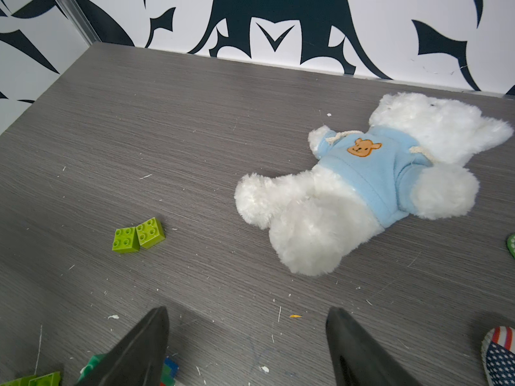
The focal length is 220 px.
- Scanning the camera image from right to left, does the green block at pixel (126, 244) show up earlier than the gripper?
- No.
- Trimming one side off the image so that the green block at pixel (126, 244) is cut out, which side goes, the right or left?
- Left.
